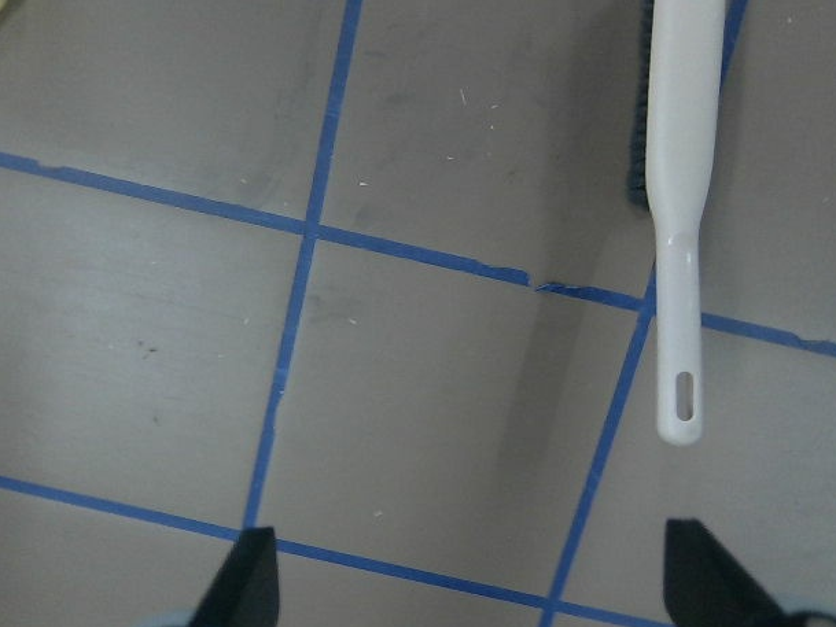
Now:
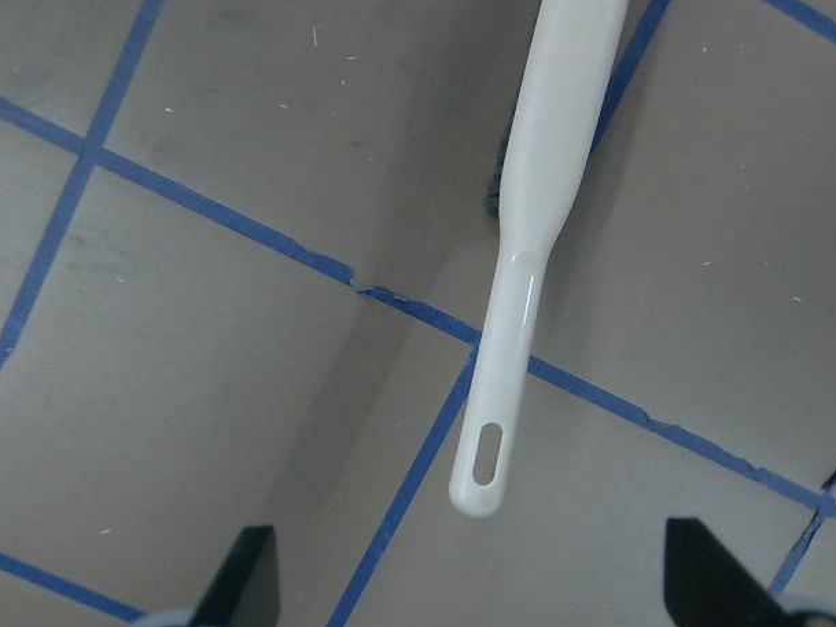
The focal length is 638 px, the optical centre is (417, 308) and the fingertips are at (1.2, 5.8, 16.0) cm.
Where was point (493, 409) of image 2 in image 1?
[681, 361]
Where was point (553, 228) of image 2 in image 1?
[698, 208]
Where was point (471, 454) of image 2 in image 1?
[671, 399]
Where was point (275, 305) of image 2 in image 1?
[472, 315]
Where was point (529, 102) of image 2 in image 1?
[658, 105]
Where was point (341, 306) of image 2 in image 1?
[524, 304]
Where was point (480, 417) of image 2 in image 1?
[672, 369]
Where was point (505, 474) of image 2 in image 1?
[702, 408]
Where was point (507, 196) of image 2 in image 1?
[654, 191]
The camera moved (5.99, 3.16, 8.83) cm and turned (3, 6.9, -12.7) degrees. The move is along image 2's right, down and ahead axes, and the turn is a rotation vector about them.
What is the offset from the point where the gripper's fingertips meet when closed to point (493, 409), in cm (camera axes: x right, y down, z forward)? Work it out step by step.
Same point in image 1: (681, 361)
Lens distortion: small
Corrected for the turn = (681, 361) rotated by (-3, -6.9, 12.7) degrees = (576, 439)
Parallax in x = 576 - 493 = 83 px
Pixels from centre = 576 - 417 = 159 px
Depth = (focal length * move right - pixels from centre * move ahead) / parallax = (638 * 5.99 - 159 * 8.83) / 83 = (3821.62 - 1403.97) / 83 = 2417.65 / 83 = 29.1 cm
Right of the camera = (x - centre x) * depth / focal length = (493 - 417) * 29.1 / 638 = 3.5 cm
Down from the camera = (y - centre y) * depth / focal length = (409 - 308) * 29.1 / 638 = 4.6 cm
From the fingertips = (right, down, depth) - fingertips = (3.5, 4.6, 29.1) - (1.2, 5.8, 16.0) = (2.3, -1.2, 13.1) cm
Between the fingers? no
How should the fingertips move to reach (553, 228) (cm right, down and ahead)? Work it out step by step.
Same point in image 1: (698, 208)
Lens distortion: small
Corrected for the turn = (698, 208) rotated by (-3, -6.9, 12.7) degrees = (621, 298)
Parallax in y = 298 - 228 = 70 px
Pixels from centre = 298 - 308 = -10 px
Depth = (focal length * move down - pixels from centre * move ahead) / parallax = (638 * 3.16 - (-10) * 8.83) / 70 = (2016.08 - (-88.3)) / 70 = 2104.38 / 70 = 30.1 cm
Right of the camera = (x - centre x) * depth / focal length = (553 - 417) * 30.1 / 638 = 6.4 cm
Down from the camera = (y - centre y) * depth / focal length = (228 - 308) * 30.1 / 638 = -3.8 cm
From the fingertips = (right, down, depth) - fingertips = (6.4, -3.8, 30.1) - (1.2, 5.8, 16.0) = (5.2, -9.6, 14.1) cm
Between the fingers? no
